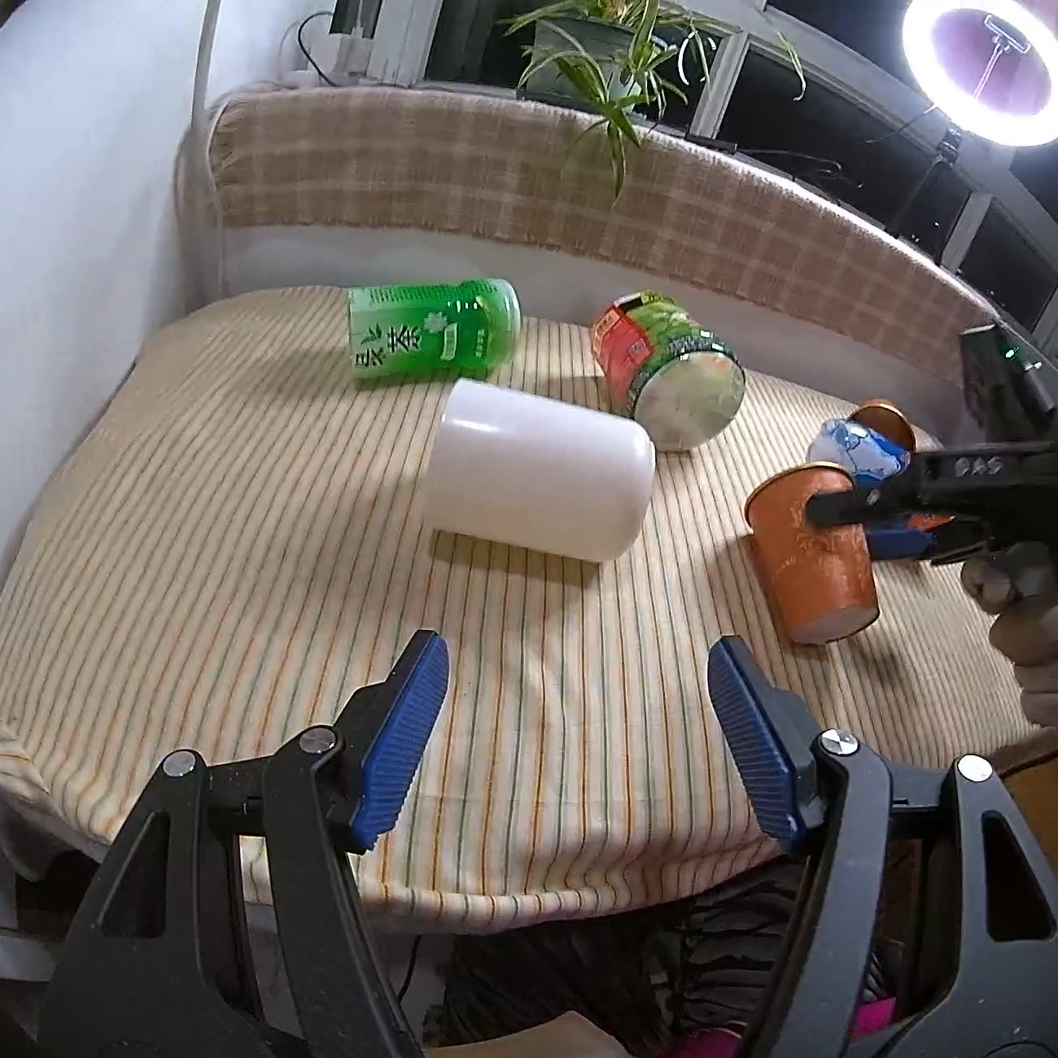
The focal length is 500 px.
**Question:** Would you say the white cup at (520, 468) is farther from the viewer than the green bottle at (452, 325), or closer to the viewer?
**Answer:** closer

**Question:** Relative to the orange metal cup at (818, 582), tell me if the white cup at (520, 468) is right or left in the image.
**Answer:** left

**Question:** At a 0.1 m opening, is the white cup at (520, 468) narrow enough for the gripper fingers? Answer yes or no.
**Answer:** yes

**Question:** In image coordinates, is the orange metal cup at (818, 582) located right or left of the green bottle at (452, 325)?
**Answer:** right

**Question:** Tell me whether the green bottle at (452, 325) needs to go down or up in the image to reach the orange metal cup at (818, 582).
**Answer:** down

